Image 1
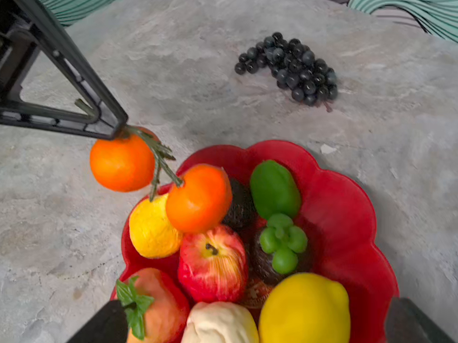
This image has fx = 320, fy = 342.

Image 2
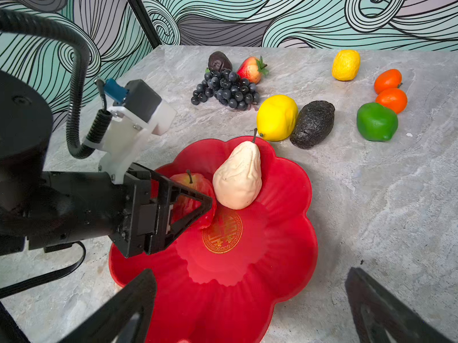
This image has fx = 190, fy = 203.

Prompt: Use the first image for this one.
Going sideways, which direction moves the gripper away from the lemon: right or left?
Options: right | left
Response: left

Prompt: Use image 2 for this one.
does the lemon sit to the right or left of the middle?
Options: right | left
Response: right

